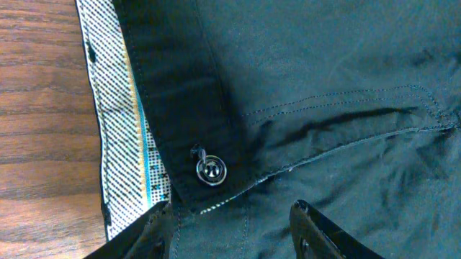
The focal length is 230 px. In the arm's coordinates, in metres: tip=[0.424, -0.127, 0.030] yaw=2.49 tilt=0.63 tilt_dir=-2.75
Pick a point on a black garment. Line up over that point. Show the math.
Black garment: pixel (306, 85)
Spot straight below the gripper: (217, 202)
Error right in the picture ~ 0.062 m
Error up in the picture ~ 0.066 m
Picture right, in the arm's axes = (cos(yaw), sin(yaw)) = (cos(2.49), sin(2.49)) = (-0.795, 0.606)
Picture up, in the arm's axes = (-sin(yaw), cos(yaw)) = (-0.606, -0.795)
Move = error right * picture right + error up * picture up = 0.062 * (-0.795, 0.606) + 0.066 * (-0.606, -0.795) = (-0.089, -0.015) m
Target = tip + move = (0.424, -0.127) + (-0.089, -0.015) = (0.335, -0.142) m
Distance to move = sqrt((-0.089)**2 + (-0.015)**2) = 0.090 m
Lined up to begin with (within 0.02 m)? 0.090 >= 0.02, so no
